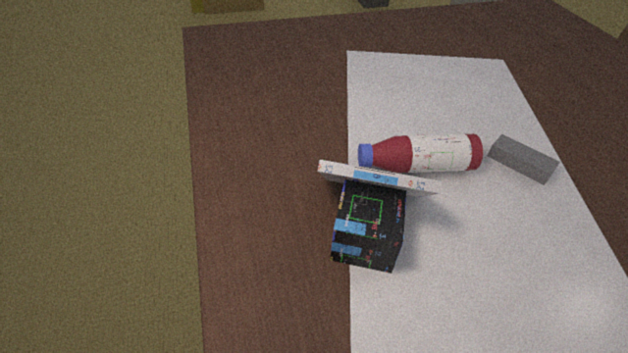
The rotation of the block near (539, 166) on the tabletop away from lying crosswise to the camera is 42 degrees.
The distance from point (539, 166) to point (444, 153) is 129 mm.
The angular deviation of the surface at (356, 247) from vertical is 0 degrees.
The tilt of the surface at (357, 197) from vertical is 90 degrees.
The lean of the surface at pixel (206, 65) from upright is 90 degrees.
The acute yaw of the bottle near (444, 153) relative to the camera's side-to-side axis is 5 degrees.
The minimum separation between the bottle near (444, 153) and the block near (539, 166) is 34 mm.
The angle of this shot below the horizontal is 47 degrees.
